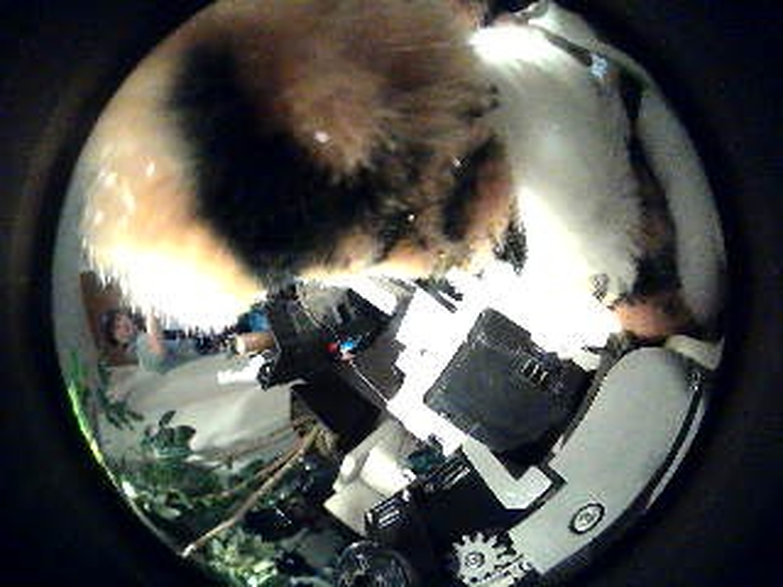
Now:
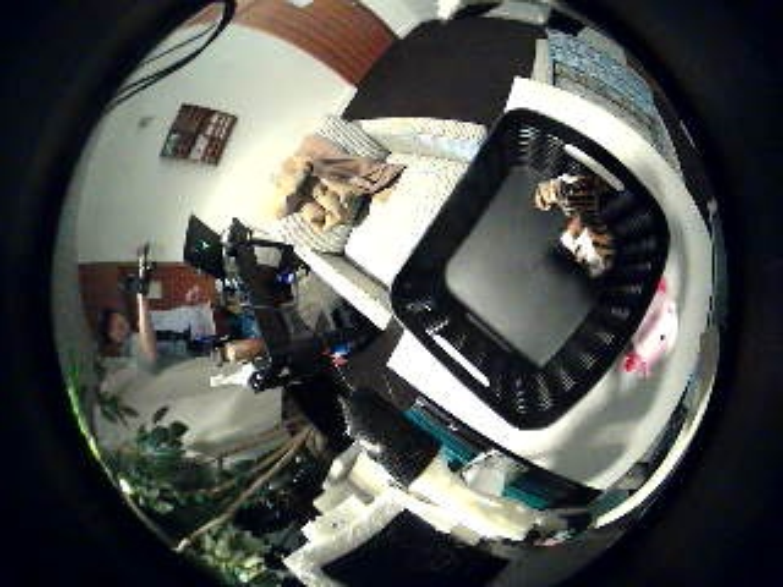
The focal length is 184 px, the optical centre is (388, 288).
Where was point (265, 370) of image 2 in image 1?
[275, 361]
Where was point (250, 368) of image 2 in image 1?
[260, 360]
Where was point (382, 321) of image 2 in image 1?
[390, 307]
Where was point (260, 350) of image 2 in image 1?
[269, 343]
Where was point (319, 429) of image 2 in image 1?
[328, 428]
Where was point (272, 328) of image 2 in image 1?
[282, 321]
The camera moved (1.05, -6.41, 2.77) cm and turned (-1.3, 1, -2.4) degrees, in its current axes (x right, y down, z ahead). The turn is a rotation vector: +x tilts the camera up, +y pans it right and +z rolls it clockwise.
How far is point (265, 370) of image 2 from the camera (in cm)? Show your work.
In image 1: (275, 361)
Lens distortion: too large to triangulate
Estimated depth ~ 61.3 cm
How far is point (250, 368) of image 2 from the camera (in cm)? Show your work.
In image 1: (260, 360)
Lens distortion: too large to triangulate
Estimated depth ~ 56.8 cm
